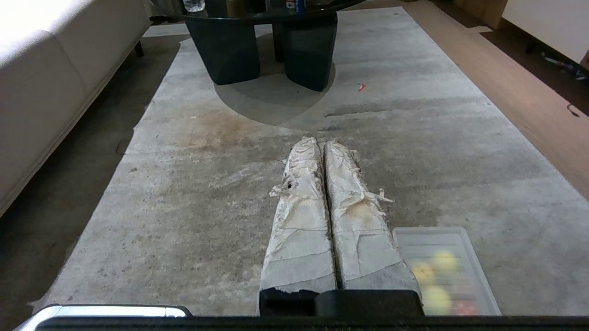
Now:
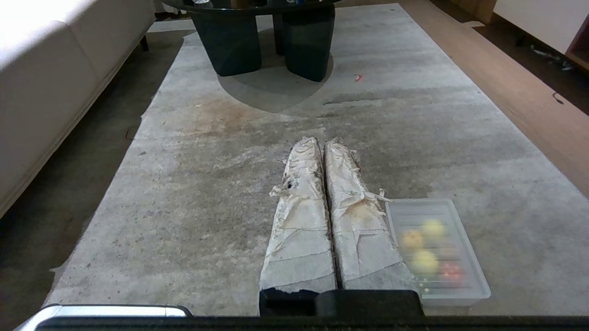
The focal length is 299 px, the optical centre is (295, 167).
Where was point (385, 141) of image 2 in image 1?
[391, 158]
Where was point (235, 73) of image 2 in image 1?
[233, 81]
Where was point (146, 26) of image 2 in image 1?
[141, 32]
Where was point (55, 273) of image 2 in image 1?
[33, 307]
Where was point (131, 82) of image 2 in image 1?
[124, 90]
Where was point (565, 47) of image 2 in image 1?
[580, 55]
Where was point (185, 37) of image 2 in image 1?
[181, 43]
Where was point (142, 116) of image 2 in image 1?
[135, 128]
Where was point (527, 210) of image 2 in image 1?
[545, 238]
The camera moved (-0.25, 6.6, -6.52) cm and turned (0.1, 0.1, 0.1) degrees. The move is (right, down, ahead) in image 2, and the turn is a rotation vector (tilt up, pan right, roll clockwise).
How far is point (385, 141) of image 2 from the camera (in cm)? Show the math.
Same point in image 1: (391, 158)
Lens distortion: small
With the camera's turn undone = (391, 158) rotated by (-0.1, -0.1, -0.1) degrees = (390, 158)
Shift in y = 158 - 141 = 17 px
Pixels from centre = 158 - 167 = -9 px
Depth = (focal length * move down - pixels from centre * move ahead) / shift = (299 * 6.6 - (-9) * (-6.52)) / 17 = (1973.4 - 58.68) / 17 = 1914.72 / 17 = 112.6 cm
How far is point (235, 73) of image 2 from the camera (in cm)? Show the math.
Same point in image 1: (233, 81)
Lens distortion: small
With the camera's turn undone = (233, 81) rotated by (-0.1, -0.1, -0.1) degrees = (232, 82)
Shift in y = 82 - 73 = 9 px, too small to triangulate
Depth by eye ~ 153.1 cm
